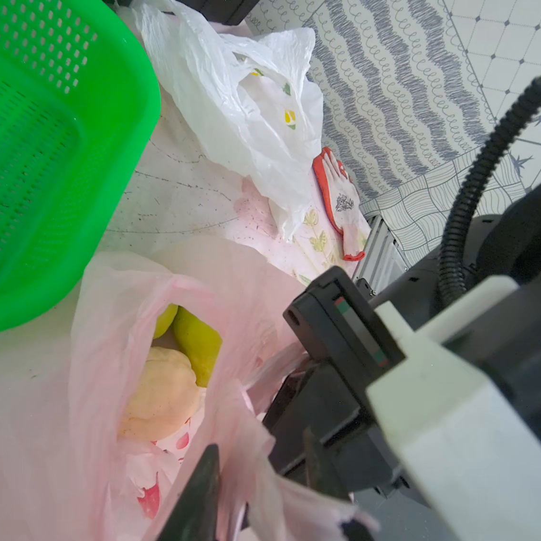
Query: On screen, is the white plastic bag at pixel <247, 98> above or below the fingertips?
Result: Above
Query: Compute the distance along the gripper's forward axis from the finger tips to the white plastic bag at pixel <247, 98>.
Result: 370 millimetres
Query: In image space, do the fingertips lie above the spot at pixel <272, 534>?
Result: Yes
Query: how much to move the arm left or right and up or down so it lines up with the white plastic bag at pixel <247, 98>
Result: Left: 20 millimetres, up: 94 millimetres
